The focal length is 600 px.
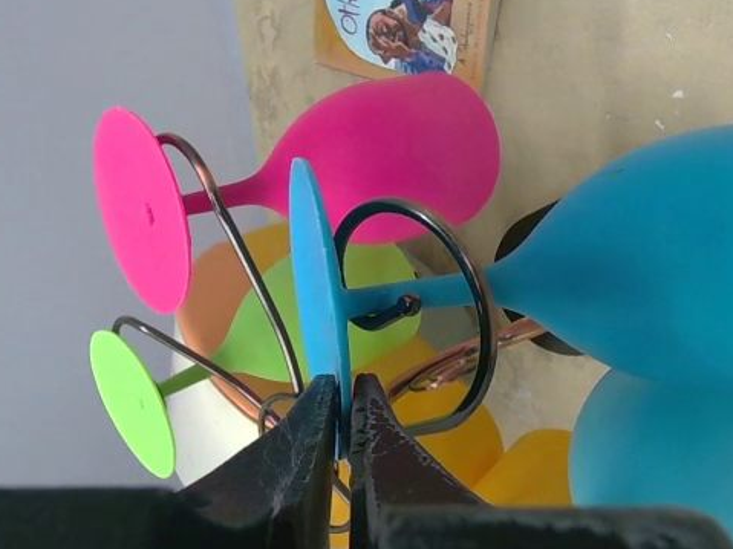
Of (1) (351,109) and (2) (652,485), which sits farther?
(1) (351,109)

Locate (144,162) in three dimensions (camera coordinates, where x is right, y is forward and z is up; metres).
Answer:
(-0.076, 0.206, 0.038)

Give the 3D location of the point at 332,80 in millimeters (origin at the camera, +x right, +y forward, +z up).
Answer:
(-33, 595, 193)

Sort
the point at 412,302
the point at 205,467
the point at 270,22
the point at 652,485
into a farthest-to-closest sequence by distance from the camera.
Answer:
1. the point at 270,22
2. the point at 205,467
3. the point at 652,485
4. the point at 412,302

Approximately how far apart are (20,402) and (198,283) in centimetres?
27.4

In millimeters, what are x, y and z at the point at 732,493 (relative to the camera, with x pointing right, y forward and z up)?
(127, 200, -76)

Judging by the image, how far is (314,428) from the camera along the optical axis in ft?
0.34

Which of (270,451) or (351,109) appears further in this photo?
(351,109)

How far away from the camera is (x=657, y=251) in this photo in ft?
0.50

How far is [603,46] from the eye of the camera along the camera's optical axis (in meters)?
0.41

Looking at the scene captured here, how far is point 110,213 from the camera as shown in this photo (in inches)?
9.31

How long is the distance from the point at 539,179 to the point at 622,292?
334 mm

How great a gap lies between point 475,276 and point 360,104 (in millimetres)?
124

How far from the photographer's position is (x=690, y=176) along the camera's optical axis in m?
0.16

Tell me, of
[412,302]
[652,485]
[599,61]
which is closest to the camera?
[412,302]

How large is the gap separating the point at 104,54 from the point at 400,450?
0.62 metres

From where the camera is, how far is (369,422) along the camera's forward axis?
108 millimetres

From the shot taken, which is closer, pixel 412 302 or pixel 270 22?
pixel 412 302

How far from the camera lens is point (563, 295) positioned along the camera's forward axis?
0.16 m

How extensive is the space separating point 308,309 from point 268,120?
0.56 metres

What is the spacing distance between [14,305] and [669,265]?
58.6cm

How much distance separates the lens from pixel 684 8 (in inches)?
14.51

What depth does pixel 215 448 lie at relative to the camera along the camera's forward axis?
435mm
